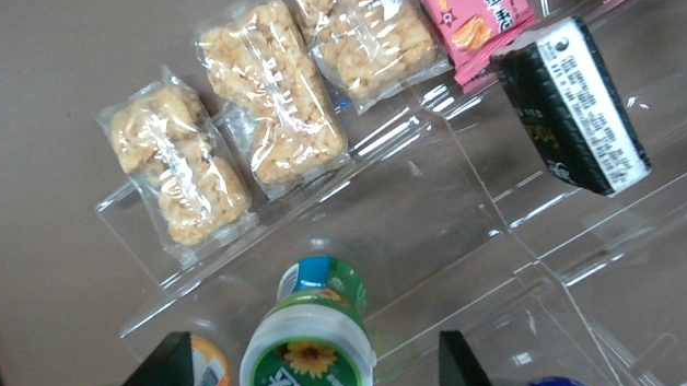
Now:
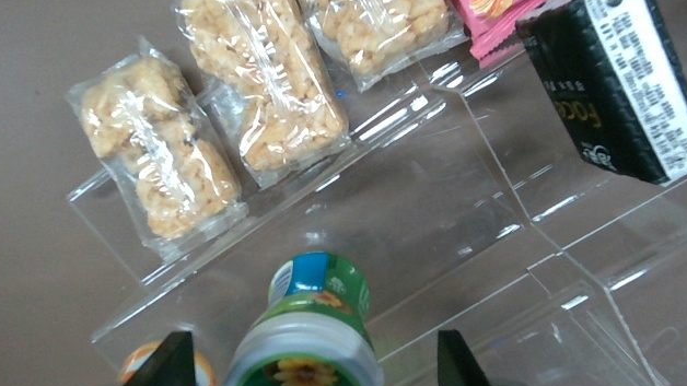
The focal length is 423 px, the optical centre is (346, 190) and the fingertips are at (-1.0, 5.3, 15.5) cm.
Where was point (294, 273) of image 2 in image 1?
[300, 274]
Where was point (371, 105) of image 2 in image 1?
[368, 125]
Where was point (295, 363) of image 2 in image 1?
[302, 345]
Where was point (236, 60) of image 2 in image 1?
[248, 87]
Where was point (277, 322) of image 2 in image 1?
[285, 312]
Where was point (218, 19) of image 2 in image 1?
[232, 51]
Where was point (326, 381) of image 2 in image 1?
[327, 360]
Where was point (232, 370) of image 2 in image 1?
[247, 353]
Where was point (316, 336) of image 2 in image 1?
[318, 323]
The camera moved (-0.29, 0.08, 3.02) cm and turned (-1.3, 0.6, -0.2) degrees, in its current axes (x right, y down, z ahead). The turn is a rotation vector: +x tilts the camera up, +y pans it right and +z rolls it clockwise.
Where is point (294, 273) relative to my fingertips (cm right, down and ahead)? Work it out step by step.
In image 1: (300, 274)
Lens distortion: small
Corrected for the turn = (300, 274) rotated by (1.3, -0.6, 0.2) degrees = (295, 264)
Disparity in y = 264 - 273 = -9 px, too small to triangulate
Depth by eye ≈ 19.6 cm
Right of the camera = (x - centre x) * depth / focal length = (294 - 346) * 19.6 / 423 = -2.4 cm
Down from the camera = (y - centre y) * depth / focal length = (273 - 190) * 19.6 / 423 = 3.8 cm
From the fingertips = (right, down, depth) - fingertips = (-2.4, 3.8, 19.6) - (-1.0, 5.3, 15.5) = (-1.4, -1.5, 4.1) cm
Is that point where the fingertips would close? no
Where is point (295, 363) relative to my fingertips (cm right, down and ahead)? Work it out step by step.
In image 1: (302, 345)
Lens distortion: small
Corrected for the turn = (302, 345) rotated by (1.3, -0.6, 0.2) degrees = (297, 334)
Disparity in y = 334 - 363 = -29 px
Pixels from centre = 334 - 190 = 144 px
Depth = (focal length * move down - pixels from centre * move ahead) / disparity = (423 * 0.08 - 144 * 3.02) / (-29) = (33.84 - 434.88) / (-29) = -401.04 / (-29) = 13.8 cm
Right of the camera = (x - centre x) * depth / focal length = (295 - 346) * 13.8 / 423 = -1.7 cm
Down from the camera = (y - centre y) * depth / focal length = (363 - 190) * 13.8 / 423 = 5.6 cm
From the fingertips = (right, down, depth) - fingertips = (-1.7, 5.6, 13.8) - (-1.0, 5.3, 15.5) = (-0.7, 0.3, -1.7) cm
Is that point where the fingertips would close? yes
